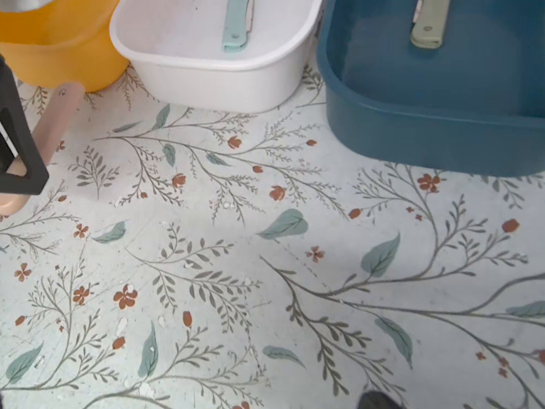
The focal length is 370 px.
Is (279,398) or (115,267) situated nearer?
(279,398)

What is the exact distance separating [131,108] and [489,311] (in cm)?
29.7

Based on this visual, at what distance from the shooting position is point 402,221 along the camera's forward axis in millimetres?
270

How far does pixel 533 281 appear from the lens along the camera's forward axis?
0.825ft

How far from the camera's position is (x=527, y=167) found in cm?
26.3

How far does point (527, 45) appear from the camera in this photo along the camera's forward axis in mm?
326

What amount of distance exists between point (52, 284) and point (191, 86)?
0.592ft

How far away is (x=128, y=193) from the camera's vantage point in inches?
11.35

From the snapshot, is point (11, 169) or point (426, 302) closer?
point (11, 169)

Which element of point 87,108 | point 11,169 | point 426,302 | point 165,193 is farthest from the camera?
point 87,108

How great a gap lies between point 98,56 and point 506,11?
1.093 ft

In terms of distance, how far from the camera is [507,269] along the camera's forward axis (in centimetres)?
25.5

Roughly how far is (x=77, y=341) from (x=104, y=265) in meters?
0.054

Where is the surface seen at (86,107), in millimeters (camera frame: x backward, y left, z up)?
(-335, 184, 90)

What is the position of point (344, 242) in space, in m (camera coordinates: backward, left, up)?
(-0.265, -0.043, -0.023)

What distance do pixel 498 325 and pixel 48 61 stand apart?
367 mm

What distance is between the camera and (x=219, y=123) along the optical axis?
0.315m

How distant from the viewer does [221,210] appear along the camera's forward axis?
0.279 meters

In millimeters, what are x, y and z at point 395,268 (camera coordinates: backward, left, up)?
(-256, -71, -37)

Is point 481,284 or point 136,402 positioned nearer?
point 136,402

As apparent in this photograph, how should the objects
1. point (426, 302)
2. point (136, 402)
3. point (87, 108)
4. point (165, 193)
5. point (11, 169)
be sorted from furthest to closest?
point (87, 108), point (165, 193), point (426, 302), point (136, 402), point (11, 169)

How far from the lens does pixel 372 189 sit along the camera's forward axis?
11.09 inches

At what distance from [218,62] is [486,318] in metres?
0.213
